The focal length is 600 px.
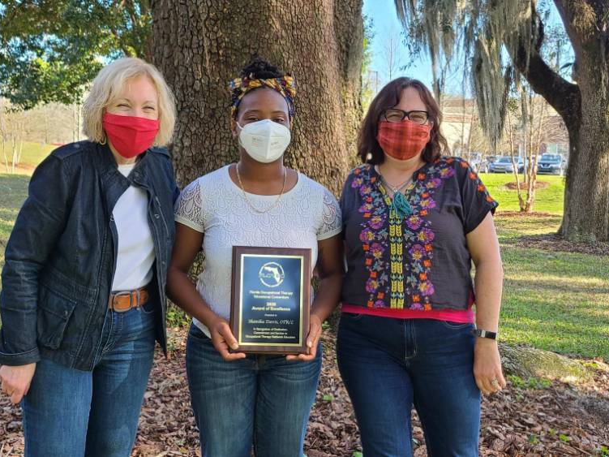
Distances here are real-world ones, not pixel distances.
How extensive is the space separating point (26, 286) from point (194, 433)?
80.7 inches

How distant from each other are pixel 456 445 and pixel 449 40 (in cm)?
988

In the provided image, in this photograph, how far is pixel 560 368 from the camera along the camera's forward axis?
542 cm

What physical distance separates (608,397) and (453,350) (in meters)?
3.36

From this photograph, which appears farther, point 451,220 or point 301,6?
point 301,6

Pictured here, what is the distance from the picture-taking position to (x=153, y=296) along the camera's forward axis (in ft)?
7.99

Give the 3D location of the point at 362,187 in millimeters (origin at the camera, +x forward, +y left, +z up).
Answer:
(2647, -255, 180)

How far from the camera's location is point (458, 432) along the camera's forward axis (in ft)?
7.91

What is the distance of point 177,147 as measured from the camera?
4.65 metres

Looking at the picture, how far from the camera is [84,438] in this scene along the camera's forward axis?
2267 mm

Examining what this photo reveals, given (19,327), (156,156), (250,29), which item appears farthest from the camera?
(250,29)

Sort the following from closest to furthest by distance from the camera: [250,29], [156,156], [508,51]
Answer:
1. [156,156]
2. [250,29]
3. [508,51]

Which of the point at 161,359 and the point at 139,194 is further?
the point at 161,359

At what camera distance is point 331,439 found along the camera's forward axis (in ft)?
12.5

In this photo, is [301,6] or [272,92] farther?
[301,6]

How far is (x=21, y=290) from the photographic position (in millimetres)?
2143

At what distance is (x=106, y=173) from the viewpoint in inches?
91.0

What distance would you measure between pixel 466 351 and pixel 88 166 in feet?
5.53

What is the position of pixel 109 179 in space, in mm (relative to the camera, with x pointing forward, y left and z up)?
(2303, 753, 188)

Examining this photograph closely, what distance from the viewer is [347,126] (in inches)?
208

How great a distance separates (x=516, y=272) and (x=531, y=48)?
604cm

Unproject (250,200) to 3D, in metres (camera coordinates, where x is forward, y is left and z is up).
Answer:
(2.40, 0.22, 0.11)

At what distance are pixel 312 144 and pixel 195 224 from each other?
229 centimetres
